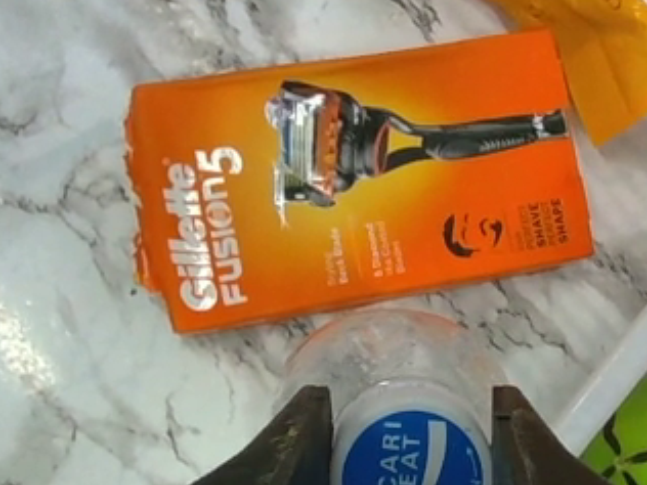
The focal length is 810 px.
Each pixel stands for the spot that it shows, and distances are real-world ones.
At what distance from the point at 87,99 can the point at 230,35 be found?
0.214 feet

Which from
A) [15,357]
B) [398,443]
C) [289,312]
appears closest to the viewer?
[398,443]

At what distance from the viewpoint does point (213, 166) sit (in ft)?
1.099

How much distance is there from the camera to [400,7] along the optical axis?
363 millimetres

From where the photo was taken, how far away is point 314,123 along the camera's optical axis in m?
0.337

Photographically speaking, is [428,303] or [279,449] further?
[428,303]

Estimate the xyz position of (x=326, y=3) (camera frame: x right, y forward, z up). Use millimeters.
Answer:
(3, 362, 104)

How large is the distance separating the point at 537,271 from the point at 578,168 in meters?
0.047

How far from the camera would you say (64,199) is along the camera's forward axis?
1.160 feet

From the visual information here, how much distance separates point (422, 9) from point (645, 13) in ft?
0.337

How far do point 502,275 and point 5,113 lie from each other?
0.216 metres

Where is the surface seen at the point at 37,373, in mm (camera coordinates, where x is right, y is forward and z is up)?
(-116, 347, -55)

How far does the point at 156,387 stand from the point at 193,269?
0.057 metres

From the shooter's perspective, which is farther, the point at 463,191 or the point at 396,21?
the point at 396,21

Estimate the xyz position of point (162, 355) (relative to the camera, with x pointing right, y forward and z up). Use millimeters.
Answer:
(-66, 348, -48)

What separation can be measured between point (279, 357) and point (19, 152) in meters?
0.136

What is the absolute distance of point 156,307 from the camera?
1.147 ft

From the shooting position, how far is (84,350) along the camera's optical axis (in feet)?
1.141

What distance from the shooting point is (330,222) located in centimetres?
33.1

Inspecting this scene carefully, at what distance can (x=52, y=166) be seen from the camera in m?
0.355

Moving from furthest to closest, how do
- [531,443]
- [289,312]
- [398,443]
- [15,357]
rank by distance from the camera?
1. [15,357]
2. [289,312]
3. [398,443]
4. [531,443]

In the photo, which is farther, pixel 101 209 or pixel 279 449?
pixel 101 209

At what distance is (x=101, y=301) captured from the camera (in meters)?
0.350
